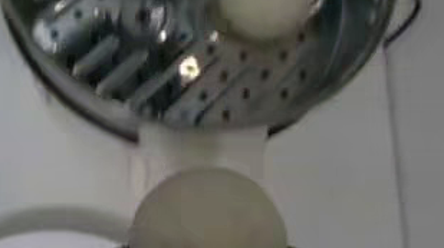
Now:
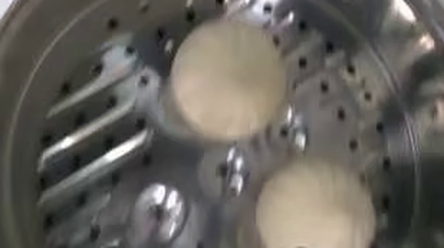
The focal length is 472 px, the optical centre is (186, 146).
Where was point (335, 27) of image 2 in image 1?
out of view
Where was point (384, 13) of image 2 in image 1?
out of view
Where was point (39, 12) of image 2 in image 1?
out of view
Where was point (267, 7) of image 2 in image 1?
out of view
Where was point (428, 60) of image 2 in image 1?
out of view
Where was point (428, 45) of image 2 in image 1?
out of view
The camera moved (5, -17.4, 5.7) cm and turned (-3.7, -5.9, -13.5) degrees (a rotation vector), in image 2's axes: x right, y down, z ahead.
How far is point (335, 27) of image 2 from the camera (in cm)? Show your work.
Same point in image 1: out of view, so can't triangulate
Estimated depth ≈ 33.3 cm
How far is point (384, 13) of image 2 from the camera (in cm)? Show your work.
Same point in image 1: out of view, so can't triangulate
Estimated depth ≈ 29.4 cm
